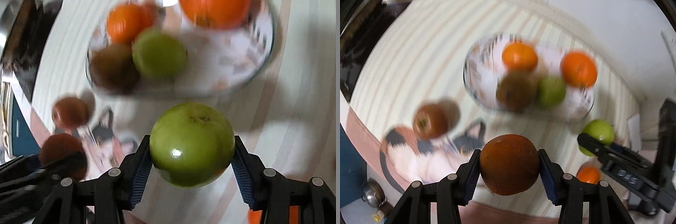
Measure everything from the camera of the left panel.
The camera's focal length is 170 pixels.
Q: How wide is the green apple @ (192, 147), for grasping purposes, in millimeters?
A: I'd say 50 millimeters.
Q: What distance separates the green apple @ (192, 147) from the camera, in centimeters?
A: The green apple @ (192, 147) sits about 8 centimeters away.
